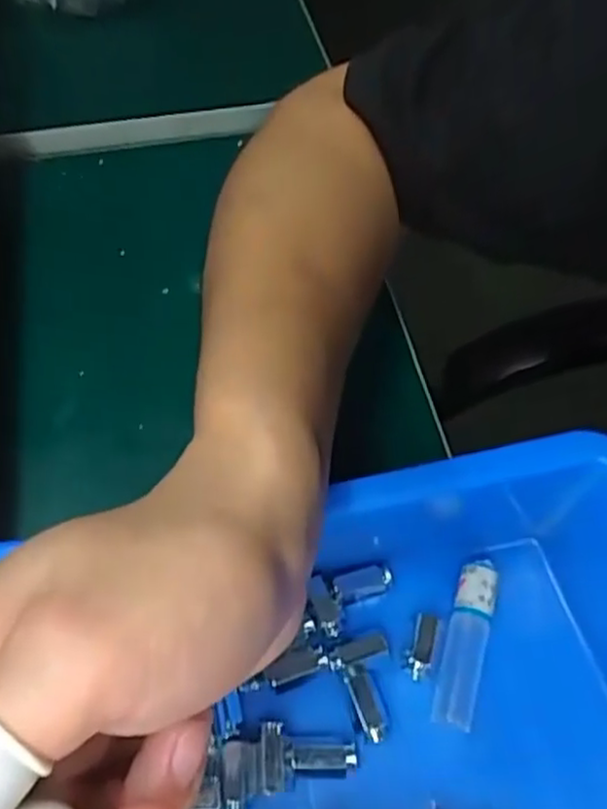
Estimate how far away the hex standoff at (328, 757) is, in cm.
22.7
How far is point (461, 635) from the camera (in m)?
0.236
